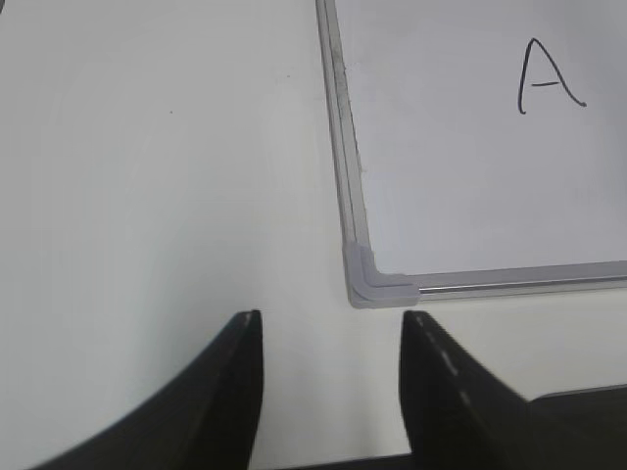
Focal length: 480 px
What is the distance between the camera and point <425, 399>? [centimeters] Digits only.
9.4
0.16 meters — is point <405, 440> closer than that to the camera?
No
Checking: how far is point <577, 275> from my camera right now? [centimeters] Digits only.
34.0
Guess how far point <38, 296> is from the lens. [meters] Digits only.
0.341
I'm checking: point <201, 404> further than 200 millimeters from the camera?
No
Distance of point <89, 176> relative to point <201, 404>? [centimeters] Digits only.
36.0
